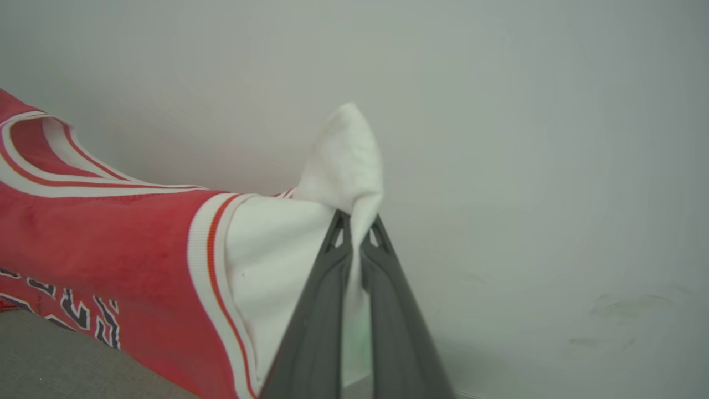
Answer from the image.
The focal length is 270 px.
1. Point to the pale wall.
(554, 138)
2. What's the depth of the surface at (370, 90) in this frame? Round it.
It's roughly 24 cm from the lens.
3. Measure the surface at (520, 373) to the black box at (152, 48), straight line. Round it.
I can't spot any black box.
